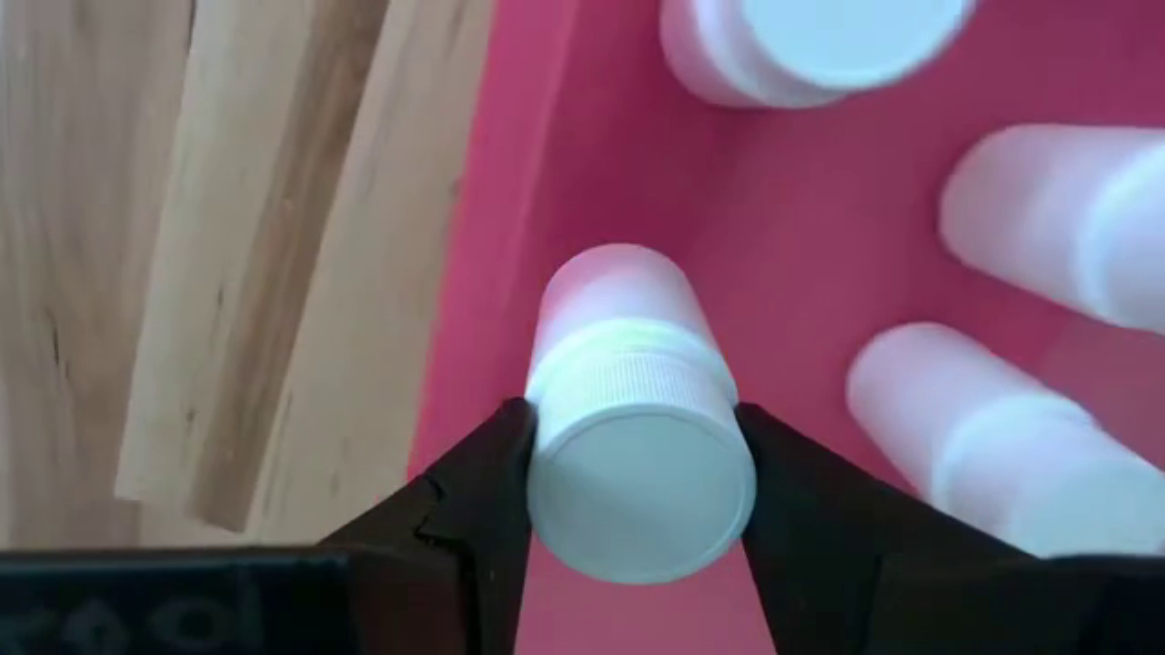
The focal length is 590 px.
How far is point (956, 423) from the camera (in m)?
0.136
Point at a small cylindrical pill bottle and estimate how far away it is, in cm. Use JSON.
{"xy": [636, 446], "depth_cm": 8.4}
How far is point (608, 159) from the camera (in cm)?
16.2
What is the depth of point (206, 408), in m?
0.188
